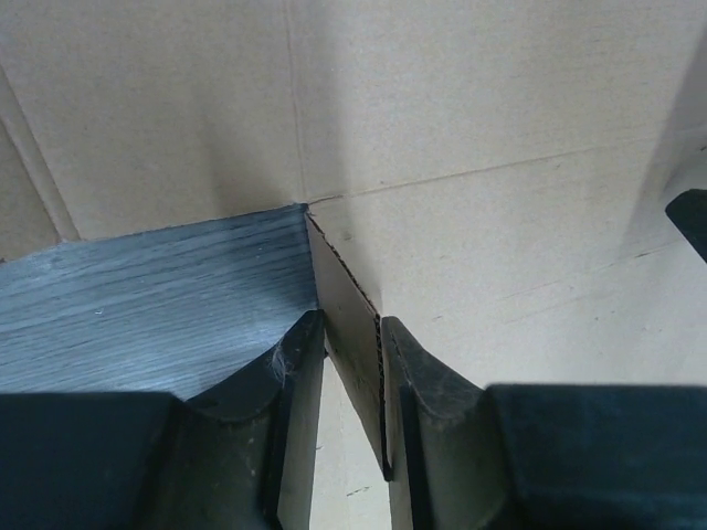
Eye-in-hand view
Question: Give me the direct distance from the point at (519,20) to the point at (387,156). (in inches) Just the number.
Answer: 2.1

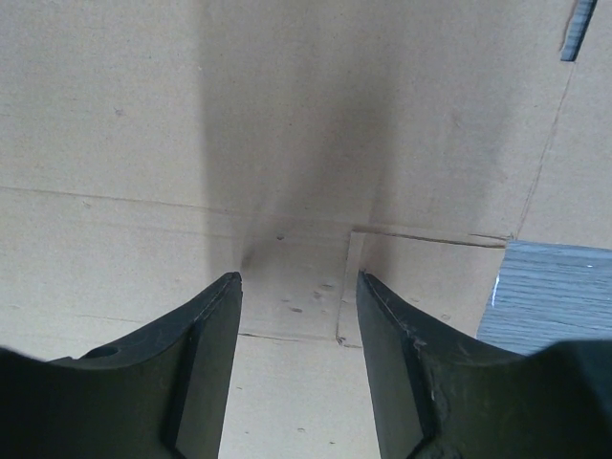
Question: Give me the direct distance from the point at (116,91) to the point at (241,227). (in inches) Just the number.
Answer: 2.6

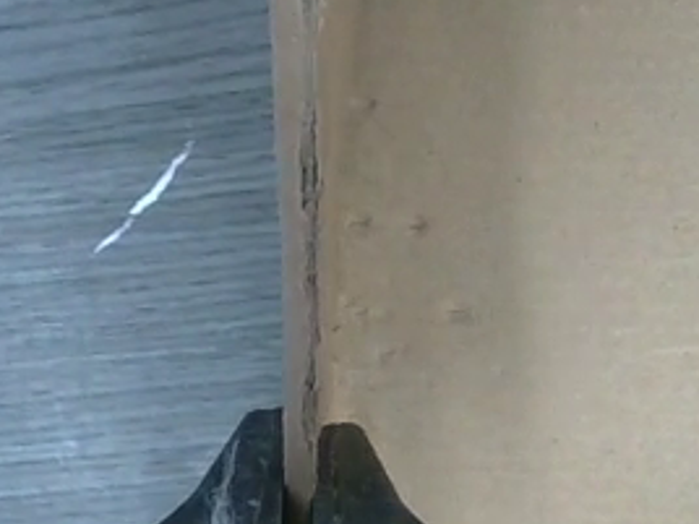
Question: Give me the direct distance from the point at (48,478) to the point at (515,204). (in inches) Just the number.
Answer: 3.8

